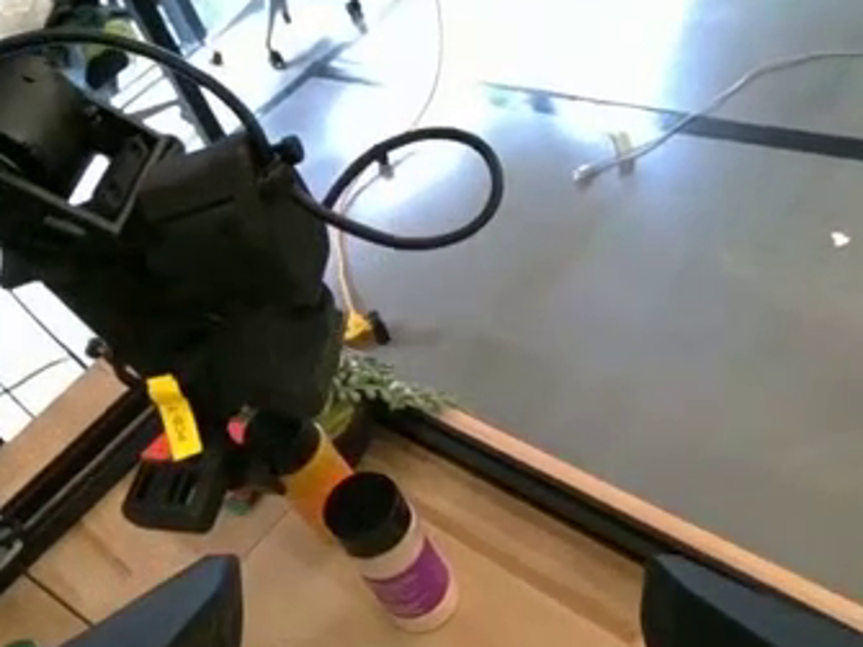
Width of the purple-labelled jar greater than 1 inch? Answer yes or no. Yes.
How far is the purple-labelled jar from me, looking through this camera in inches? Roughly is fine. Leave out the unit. 19
